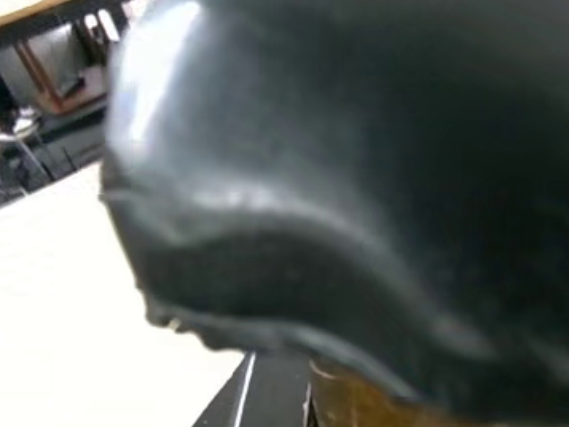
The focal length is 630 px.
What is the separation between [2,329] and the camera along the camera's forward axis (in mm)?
549

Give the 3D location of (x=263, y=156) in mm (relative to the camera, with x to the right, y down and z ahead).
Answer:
(-2, -4, 50)

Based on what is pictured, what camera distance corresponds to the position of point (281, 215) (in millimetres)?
50

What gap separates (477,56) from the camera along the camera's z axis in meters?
0.047

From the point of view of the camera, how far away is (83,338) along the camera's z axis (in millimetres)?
503

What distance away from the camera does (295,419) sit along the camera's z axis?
63mm

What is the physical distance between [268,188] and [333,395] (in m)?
0.021

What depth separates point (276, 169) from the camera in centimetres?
5.0

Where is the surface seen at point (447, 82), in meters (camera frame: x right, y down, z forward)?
(0.012, -0.010, 0.047)

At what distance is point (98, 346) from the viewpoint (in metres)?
0.491

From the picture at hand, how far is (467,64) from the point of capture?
0.047 m

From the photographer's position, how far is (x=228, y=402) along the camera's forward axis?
2.65 inches

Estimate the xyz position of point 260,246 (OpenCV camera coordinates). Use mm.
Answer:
(-2, 3, 51)
